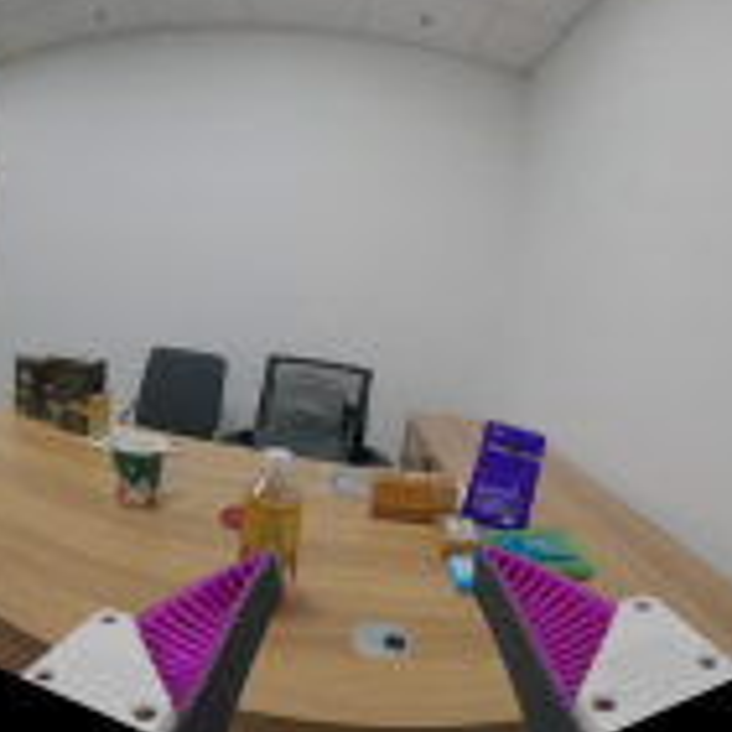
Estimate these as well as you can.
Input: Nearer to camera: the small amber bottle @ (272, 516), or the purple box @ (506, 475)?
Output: small amber bottle
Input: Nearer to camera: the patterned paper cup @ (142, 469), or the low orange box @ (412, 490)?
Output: patterned paper cup
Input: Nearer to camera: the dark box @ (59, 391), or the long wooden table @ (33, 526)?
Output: long wooden table
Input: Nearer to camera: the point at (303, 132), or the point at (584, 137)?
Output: point at (584, 137)
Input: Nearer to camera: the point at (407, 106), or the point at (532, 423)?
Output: point at (532, 423)
